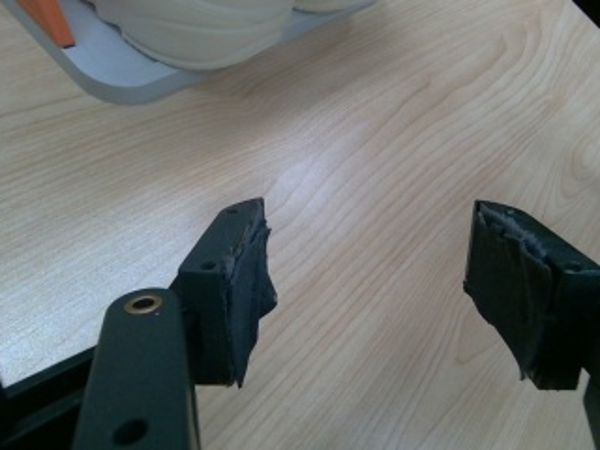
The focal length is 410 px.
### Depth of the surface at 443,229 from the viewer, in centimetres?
In camera coordinates, the surface at 443,229 has a depth of 23 centimetres.

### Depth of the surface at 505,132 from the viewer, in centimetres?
In camera coordinates, the surface at 505,132 has a depth of 30 centimetres.

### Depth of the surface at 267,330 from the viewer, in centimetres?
In camera coordinates, the surface at 267,330 has a depth of 17 centimetres.

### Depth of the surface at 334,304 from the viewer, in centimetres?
In camera coordinates, the surface at 334,304 has a depth of 19 centimetres.

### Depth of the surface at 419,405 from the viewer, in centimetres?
In camera coordinates, the surface at 419,405 has a depth of 18 centimetres.

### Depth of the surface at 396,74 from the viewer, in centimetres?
In camera coordinates, the surface at 396,74 has a depth of 28 centimetres.

